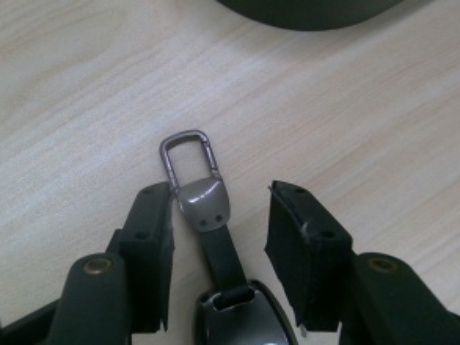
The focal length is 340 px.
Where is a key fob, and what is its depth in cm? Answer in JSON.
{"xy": [245, 336], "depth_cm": 12.3}
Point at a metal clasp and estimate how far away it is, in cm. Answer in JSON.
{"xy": [203, 199], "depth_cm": 13.6}
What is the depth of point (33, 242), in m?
0.136
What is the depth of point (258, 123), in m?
0.150
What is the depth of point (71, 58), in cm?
14.3
